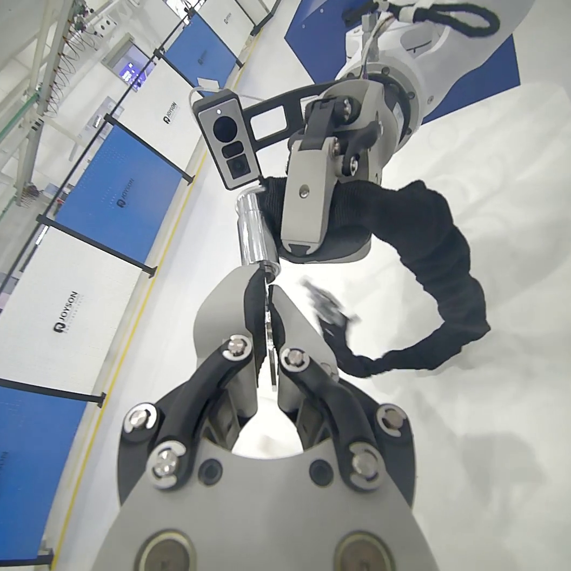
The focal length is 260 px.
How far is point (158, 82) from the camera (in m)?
3.067
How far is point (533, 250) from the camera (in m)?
0.274
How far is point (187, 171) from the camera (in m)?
3.351
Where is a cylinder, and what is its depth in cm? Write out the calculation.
Pixel: (257, 244)
Edges: (239, 239), (270, 232)
Apparent span = sqrt((270 - 239)^2 + (239 - 232)^2) = 32 px
True span: about 1.7 cm
Distance from the camera = focal length * true span / apparent span = 260 * 1.7 / 32 = 13.8 cm
